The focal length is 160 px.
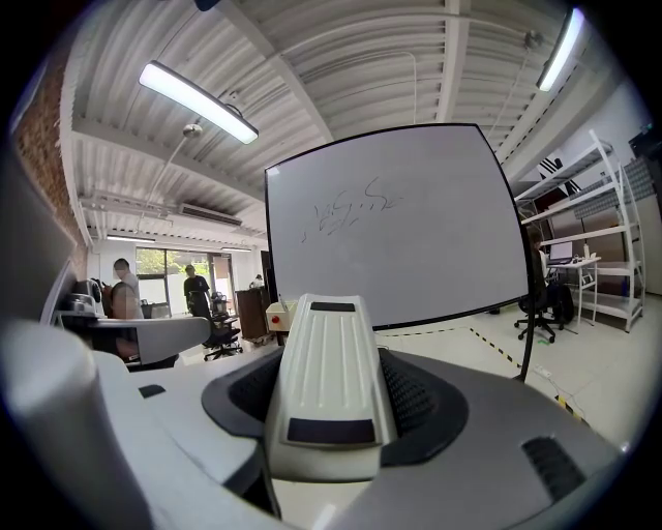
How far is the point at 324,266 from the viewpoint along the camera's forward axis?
0.66m

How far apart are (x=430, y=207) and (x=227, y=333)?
309.1 centimetres

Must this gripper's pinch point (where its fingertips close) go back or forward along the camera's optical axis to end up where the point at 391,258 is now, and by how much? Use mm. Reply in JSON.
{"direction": "forward", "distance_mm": 482}

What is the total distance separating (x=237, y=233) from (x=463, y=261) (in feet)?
14.83

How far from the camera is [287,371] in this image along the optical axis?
6.9 cm

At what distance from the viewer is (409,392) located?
54 mm

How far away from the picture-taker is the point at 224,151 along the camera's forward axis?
1567 millimetres

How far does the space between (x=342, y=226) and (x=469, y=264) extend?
54.4 centimetres

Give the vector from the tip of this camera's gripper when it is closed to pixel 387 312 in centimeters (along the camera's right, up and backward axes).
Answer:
(22.2, -12.4, -47.7)

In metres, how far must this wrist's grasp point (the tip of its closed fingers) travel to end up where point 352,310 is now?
0.03

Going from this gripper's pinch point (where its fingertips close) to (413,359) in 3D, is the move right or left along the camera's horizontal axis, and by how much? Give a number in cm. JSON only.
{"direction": "right", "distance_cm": 4.9}

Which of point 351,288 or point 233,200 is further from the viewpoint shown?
point 233,200

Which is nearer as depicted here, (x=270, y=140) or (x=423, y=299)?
(x=423, y=299)

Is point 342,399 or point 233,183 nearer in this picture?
point 342,399

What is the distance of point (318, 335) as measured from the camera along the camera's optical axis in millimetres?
91

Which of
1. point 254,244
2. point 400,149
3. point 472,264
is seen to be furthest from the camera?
point 254,244

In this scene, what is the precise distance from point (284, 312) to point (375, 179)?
2.219 ft

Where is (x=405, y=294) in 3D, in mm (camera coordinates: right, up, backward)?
(284, -106, -568)

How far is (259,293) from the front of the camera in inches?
105.96

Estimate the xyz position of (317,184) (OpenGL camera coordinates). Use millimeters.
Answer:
(-74, 389, -683)

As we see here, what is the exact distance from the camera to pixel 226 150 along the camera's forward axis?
155.9 cm

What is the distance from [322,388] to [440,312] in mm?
642

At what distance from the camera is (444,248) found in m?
0.54

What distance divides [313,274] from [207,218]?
3.11 m

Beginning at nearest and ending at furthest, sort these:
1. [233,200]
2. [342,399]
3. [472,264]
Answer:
1. [342,399]
2. [472,264]
3. [233,200]

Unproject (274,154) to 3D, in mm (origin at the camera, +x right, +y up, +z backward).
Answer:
(-854, 1655, -1923)

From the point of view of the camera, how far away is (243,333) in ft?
8.18
